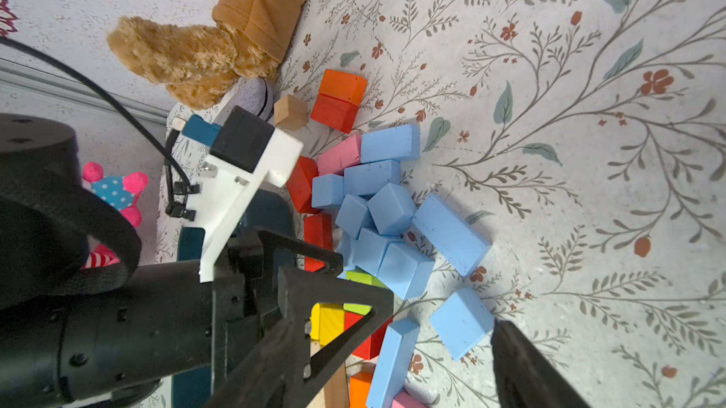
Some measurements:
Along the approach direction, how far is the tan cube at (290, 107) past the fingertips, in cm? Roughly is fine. 29 cm.
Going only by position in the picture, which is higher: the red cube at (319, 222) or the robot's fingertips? The red cube at (319, 222).
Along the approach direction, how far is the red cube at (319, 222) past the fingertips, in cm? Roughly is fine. 19 cm.
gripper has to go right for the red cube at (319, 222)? No.
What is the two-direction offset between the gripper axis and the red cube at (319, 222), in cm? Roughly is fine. Left 8 cm, down 10 cm.
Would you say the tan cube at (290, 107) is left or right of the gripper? Left.
